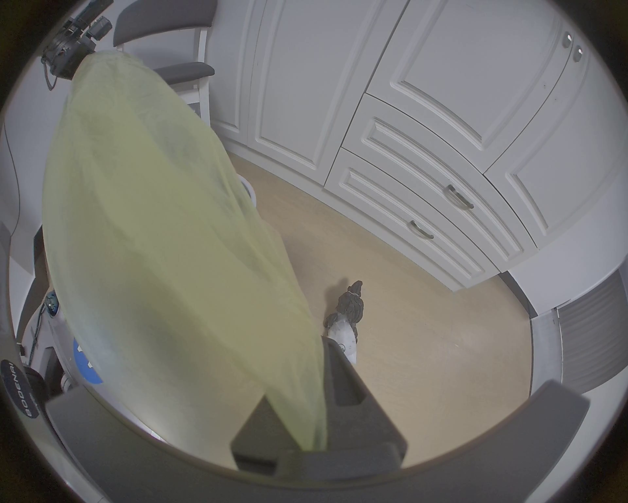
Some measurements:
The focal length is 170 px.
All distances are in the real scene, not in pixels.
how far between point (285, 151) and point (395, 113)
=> 420 mm
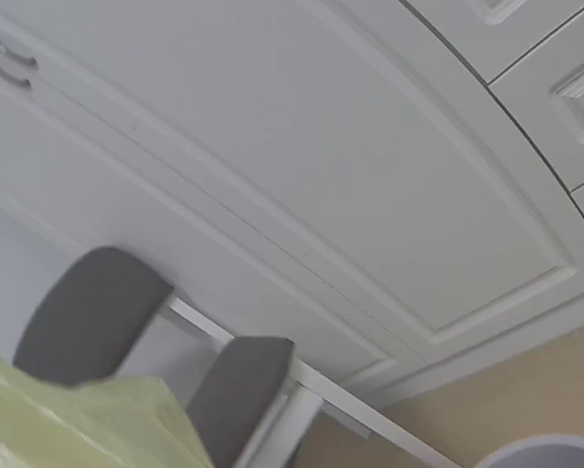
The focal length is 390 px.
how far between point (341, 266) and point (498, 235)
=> 258 mm
